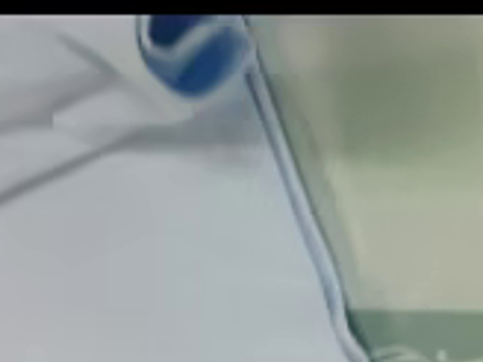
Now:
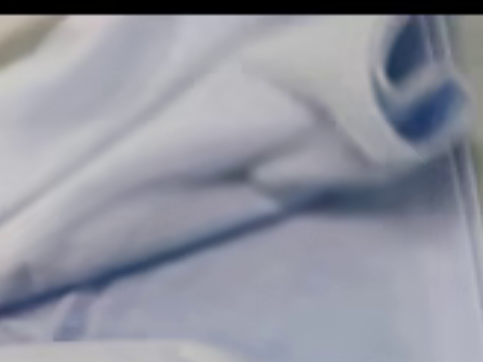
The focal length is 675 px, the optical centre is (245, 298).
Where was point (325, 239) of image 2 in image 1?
[161, 174]
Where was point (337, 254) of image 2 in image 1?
[175, 187]
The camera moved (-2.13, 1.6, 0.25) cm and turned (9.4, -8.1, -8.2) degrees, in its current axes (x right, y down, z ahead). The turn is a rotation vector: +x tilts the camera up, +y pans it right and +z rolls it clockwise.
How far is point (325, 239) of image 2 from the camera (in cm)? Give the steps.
Match in image 1: (161, 174)
Lens distortion: small
Without the rotation = (161, 174) rotated by (-9.4, 8.1, 8.2) degrees = (268, 283)
Disparity in x = 268 - 325 = -57 px
Pixels from centre = 268 - 245 = 23 px
Depth = (focal length * move right - pixels from centre * move ahead) / disparity = (675 * (-2.13) - 23 * 0.25) / (-57) = (-1437.75 - 5.75) / (-57) = -1443.5 / (-57) = 25.3 cm
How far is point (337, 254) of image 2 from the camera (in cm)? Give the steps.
Match in image 1: (175, 187)
Lens distortion: small
Without the rotation = (175, 187) rotated by (-9.4, 8.1, 8.2) degrees = (279, 297)
Disparity in x = 279 - 337 = -58 px
Pixels from centre = 279 - 245 = 34 px
Depth = (focal length * move right - pixels from centre * move ahead) / disparity = (675 * (-2.13) - 34 * 0.25) / (-58) = (-1437.75 - 8.5) / (-58) = -1446.25 / (-58) = 24.9 cm
